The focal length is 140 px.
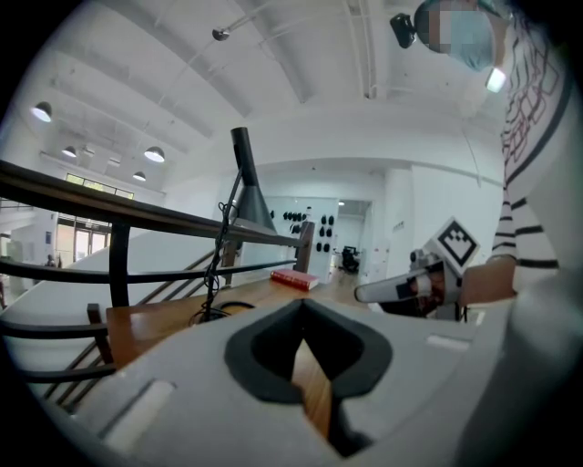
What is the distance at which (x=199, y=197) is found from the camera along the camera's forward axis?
3358 mm

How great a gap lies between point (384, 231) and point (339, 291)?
9.455ft

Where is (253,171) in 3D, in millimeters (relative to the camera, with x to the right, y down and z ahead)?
(-126, -165, 360)

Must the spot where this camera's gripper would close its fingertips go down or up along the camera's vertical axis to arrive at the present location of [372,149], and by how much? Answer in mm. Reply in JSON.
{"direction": "up", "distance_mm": 1157}

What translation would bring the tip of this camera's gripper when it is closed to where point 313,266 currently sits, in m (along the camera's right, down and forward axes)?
(0.430, 0.996, 3.770)

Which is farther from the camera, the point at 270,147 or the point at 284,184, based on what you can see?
the point at 284,184

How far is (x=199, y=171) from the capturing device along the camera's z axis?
3.201 meters

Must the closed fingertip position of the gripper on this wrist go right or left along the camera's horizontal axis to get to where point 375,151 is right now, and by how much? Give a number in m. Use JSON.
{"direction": "right", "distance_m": 1.022}

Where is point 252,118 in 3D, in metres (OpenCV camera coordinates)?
(-1.115, -2.732, 2.705)

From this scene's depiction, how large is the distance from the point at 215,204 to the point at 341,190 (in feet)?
11.184

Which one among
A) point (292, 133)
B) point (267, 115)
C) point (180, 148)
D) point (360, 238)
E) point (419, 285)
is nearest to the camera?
point (419, 285)

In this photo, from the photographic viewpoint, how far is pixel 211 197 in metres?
3.110

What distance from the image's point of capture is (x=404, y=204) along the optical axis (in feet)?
5.770

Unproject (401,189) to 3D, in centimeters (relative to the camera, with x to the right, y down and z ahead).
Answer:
(172.1, -69.2, 195.0)

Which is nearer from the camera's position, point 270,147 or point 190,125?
point 270,147

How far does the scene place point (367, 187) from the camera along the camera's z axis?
360.1 cm

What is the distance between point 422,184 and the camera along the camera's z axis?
4.472ft

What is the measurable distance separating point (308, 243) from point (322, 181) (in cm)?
285.5

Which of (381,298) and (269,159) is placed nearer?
(381,298)

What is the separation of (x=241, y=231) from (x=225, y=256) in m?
1.972

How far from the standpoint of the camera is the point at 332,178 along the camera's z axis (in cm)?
396.0

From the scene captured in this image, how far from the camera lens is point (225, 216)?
30.2 centimetres

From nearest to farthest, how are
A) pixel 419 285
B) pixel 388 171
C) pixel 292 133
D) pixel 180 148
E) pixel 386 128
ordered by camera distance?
pixel 419 285, pixel 386 128, pixel 292 133, pixel 388 171, pixel 180 148

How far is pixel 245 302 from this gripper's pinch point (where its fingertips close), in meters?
0.441

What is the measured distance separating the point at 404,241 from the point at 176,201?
6.553 metres

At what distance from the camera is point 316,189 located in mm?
4084

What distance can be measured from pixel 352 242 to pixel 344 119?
625.1 cm
